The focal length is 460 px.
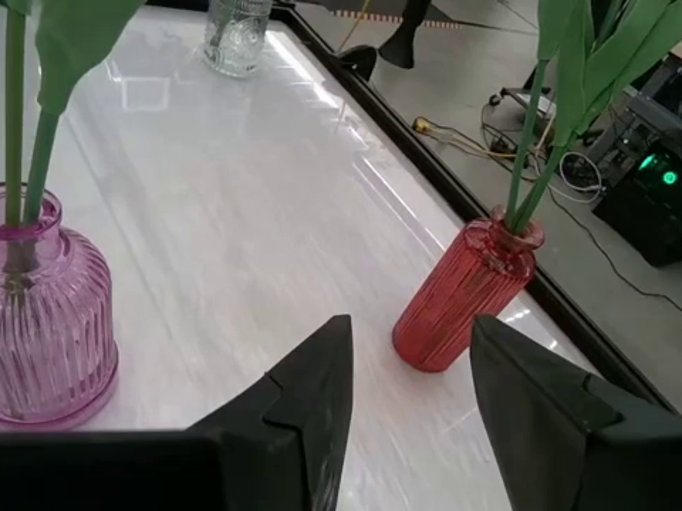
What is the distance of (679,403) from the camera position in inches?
64.14

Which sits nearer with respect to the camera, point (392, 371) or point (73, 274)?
point (73, 274)

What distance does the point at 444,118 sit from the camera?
269.9cm

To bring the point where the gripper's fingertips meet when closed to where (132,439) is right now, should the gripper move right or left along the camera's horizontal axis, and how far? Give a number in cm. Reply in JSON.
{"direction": "left", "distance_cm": 3.3}

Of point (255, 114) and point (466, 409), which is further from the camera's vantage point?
point (255, 114)

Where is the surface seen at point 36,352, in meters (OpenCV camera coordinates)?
(-0.126, 0.041, 0.196)

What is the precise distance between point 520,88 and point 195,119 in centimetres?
333.6

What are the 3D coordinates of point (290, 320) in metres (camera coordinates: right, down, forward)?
(-0.036, 0.047, 0.336)

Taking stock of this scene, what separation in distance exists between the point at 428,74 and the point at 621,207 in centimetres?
152.4

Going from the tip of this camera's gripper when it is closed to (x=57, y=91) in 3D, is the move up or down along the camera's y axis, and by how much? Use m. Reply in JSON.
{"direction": "up", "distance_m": 0.062}

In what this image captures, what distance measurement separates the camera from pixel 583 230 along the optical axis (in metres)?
2.305

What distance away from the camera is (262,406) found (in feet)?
0.208

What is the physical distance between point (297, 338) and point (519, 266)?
0.520 feet

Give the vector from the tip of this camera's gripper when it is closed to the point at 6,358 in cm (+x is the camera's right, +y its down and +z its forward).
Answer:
(-15.3, 2.3, 8.4)

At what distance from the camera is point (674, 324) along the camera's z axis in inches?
77.86

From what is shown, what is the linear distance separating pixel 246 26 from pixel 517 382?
21.01 inches

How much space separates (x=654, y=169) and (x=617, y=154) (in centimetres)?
45.8

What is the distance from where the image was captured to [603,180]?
2.651 metres

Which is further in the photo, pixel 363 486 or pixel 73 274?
pixel 363 486

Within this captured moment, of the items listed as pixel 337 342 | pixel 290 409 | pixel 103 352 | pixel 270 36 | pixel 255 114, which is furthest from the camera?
pixel 270 36

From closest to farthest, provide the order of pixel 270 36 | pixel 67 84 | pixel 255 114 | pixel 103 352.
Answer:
pixel 67 84 → pixel 103 352 → pixel 255 114 → pixel 270 36

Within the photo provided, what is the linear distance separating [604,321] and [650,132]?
1.267 metres

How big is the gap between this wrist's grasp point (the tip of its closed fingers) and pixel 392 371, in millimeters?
235

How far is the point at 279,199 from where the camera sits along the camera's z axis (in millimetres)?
424

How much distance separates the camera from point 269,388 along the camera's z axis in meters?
0.069

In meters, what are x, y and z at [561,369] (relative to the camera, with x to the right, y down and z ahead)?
(0.036, 0.019, 0.073)

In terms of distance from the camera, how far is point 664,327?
1938mm
